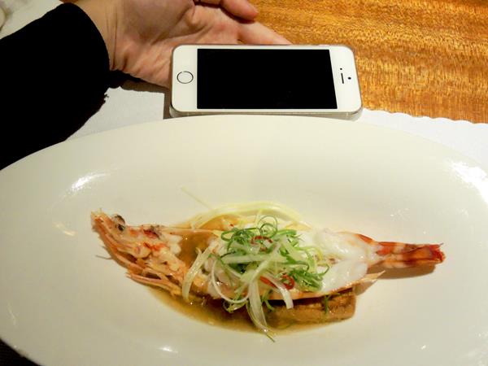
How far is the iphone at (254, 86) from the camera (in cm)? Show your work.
Opposite edges: (171, 81), (358, 81)
True span across the line of sight ≈ 12.5 cm
Span in pixels = 358 - 171 = 187 px
Focal length ≈ 590 px
Distance = focal length * true span / span in pixels = 590 * 12.5 / 187 = 39.4 cm
